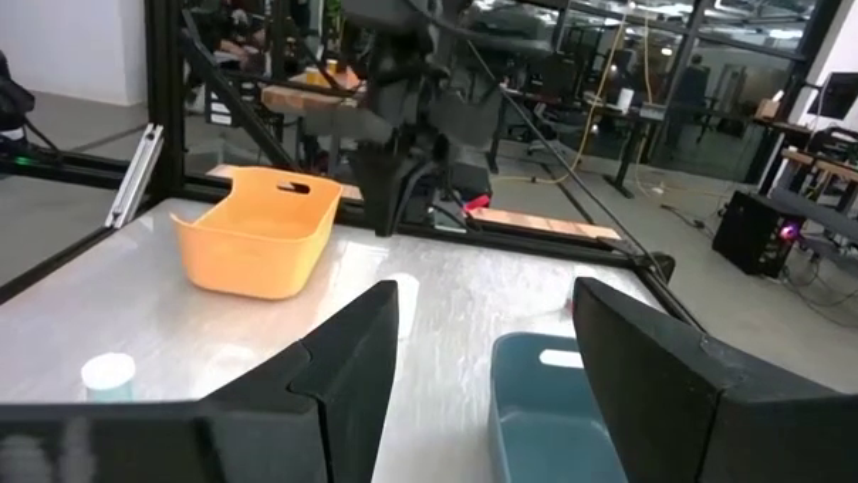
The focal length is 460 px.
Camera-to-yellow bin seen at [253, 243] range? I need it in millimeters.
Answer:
Looks like 444 mm.
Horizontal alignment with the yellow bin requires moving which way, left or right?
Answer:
I'd say left.
